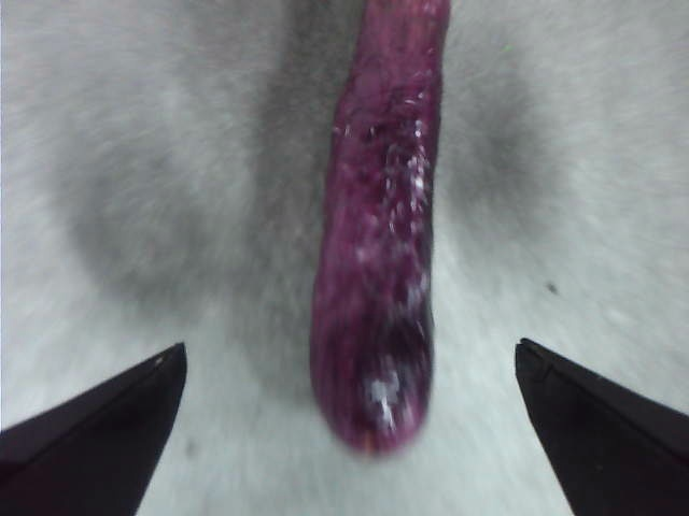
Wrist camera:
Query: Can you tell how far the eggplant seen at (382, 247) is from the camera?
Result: Roughly 15.5 cm.
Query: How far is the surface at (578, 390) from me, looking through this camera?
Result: It's 10.2 cm away.
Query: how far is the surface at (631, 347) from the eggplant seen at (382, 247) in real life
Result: approx 11.0 cm
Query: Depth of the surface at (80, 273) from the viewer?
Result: That's 18.6 cm.
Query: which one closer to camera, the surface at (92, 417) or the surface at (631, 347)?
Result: The nearer one is the surface at (92, 417).
